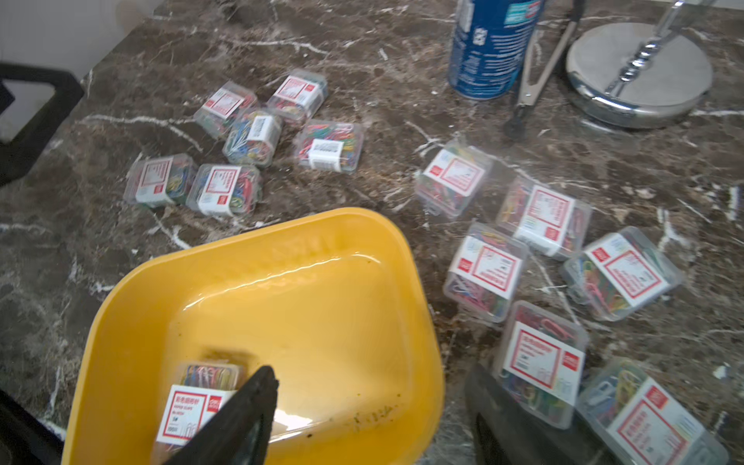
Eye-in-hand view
In gripper coordinates, how is the blue-labelled tin can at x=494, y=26 offset from the fingertips? Answer in a sentence. -> Along the gripper's own axes, the blue-labelled tin can is offset from the fingertips by 11.8 cm to the right, 14.1 cm up and 24.8 cm forward.
Quick one: is the yellow tray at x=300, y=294 leftward of the tool tip? Return a boolean. -> True
What is the projected distance from the fingertips to the yellow tray along the approach direction? Answer in a sentence. -> Measured along the approach axis, the fingertips are short of the yellow tray by 13.6 cm.
